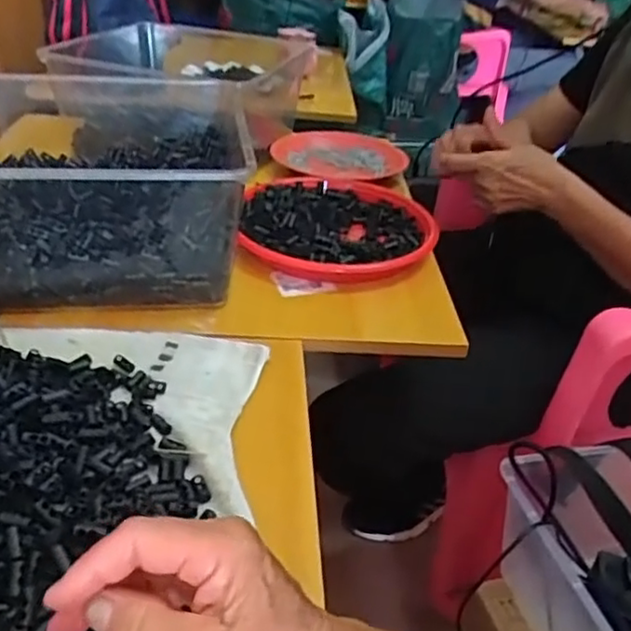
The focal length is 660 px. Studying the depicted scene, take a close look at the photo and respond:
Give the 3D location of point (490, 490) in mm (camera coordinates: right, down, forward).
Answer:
(204, 206, 772)

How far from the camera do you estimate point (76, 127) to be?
905mm

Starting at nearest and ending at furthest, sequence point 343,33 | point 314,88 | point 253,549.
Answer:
1. point 253,549
2. point 343,33
3. point 314,88

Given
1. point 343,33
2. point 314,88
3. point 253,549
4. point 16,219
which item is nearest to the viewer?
point 253,549

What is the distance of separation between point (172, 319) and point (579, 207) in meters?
0.461

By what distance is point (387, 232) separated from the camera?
0.768m

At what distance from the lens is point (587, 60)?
947 mm

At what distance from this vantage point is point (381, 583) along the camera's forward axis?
3.176ft

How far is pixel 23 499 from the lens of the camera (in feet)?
1.248

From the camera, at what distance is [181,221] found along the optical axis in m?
0.633

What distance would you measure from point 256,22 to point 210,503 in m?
1.997

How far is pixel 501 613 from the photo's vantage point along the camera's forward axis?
2.243ft

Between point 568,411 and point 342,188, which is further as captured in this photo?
point 342,188

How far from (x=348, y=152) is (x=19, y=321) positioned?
1.814ft

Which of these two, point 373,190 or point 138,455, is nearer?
point 138,455

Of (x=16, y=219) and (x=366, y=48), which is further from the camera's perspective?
(x=366, y=48)

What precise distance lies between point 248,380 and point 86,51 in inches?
28.57

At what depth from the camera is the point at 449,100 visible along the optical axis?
72.34 inches

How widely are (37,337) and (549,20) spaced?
2206 millimetres

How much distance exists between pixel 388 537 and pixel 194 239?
2.055 feet

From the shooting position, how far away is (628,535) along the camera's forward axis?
0.698m

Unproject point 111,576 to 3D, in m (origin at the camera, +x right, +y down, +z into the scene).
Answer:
(-0.089, 0.114, 0.288)

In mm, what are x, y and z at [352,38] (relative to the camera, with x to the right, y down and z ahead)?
(99, -746, 1775)
